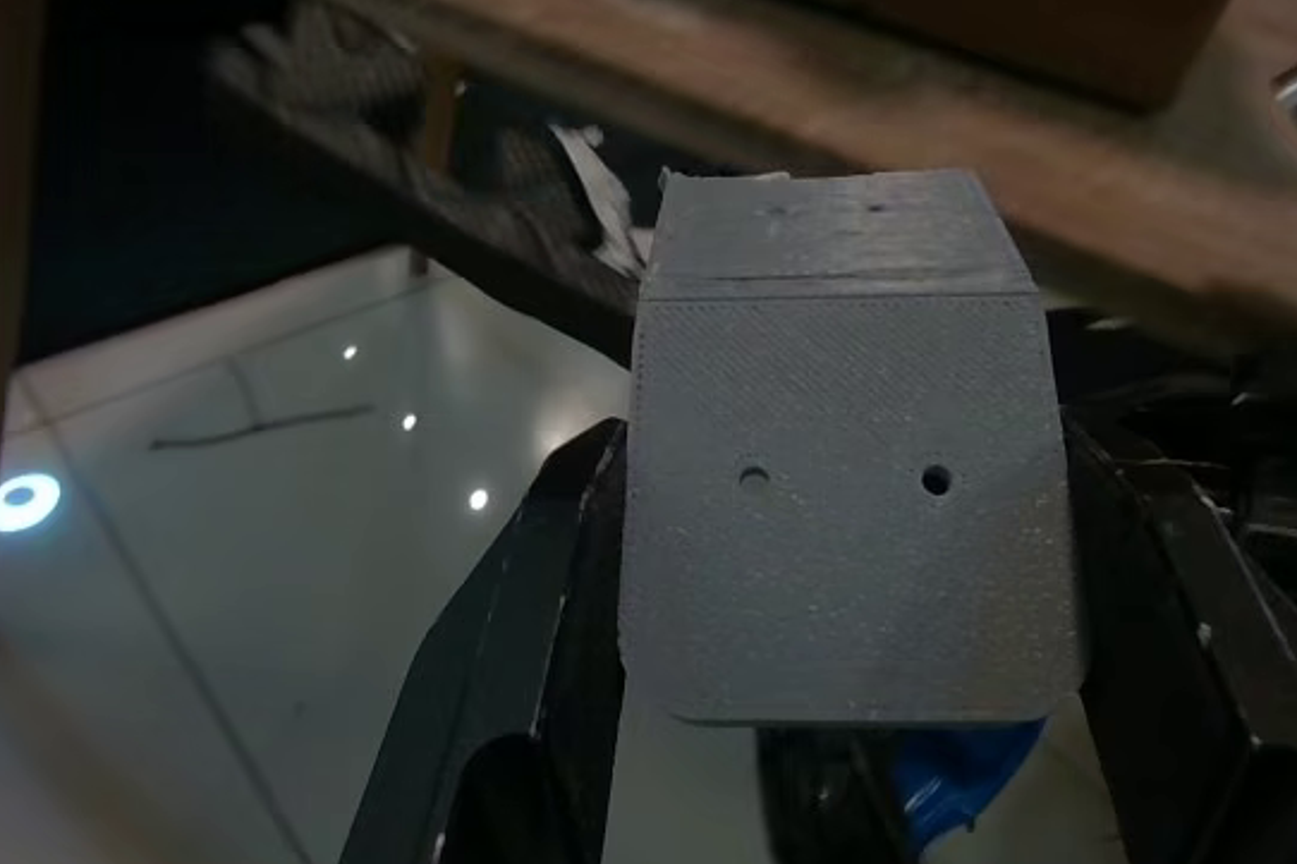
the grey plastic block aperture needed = 4.3 cm
